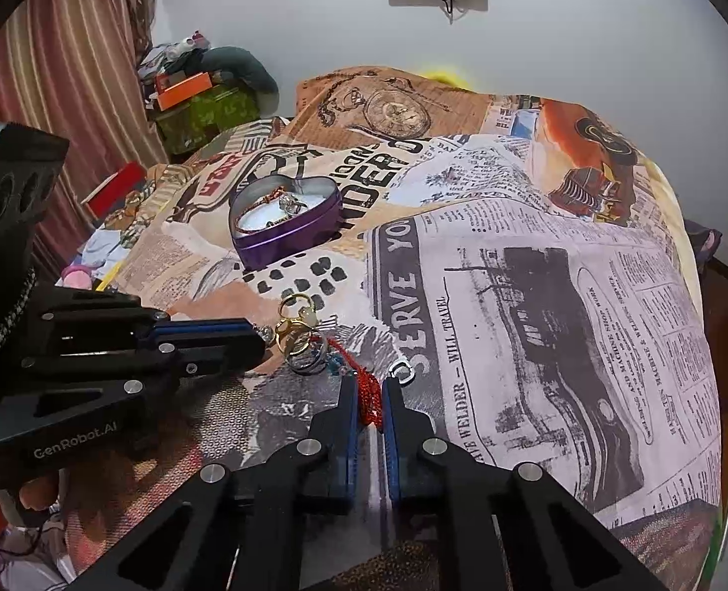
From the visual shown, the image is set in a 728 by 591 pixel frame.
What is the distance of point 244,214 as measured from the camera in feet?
0.848

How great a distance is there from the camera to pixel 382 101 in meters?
0.511

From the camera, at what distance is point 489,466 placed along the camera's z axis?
0.220 ft

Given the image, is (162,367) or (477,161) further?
(477,161)

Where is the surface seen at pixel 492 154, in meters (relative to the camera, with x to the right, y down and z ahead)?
(0.149, -0.167, 0.312)

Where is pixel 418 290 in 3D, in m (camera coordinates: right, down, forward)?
(0.030, -0.003, 0.169)

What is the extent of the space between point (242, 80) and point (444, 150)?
1534mm

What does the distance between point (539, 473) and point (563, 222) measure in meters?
0.230

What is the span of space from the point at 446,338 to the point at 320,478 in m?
0.093

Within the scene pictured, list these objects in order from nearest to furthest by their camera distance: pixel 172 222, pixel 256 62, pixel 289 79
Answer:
pixel 172 222 → pixel 256 62 → pixel 289 79

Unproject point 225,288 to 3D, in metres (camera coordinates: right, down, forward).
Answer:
(-0.089, -0.006, 0.184)

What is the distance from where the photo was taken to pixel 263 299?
168mm

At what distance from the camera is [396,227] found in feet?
0.642

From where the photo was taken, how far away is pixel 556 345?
14.4 cm

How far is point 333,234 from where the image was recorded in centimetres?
25.6

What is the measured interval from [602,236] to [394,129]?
42.0cm

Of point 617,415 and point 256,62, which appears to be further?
point 256,62

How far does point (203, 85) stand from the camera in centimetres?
109.0

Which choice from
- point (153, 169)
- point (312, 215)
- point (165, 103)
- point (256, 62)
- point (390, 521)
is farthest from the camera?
point (256, 62)

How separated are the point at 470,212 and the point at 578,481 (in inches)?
6.94

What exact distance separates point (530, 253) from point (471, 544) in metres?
0.187

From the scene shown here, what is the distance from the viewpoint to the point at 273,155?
13.82 inches

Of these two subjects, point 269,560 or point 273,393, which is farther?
point 273,393
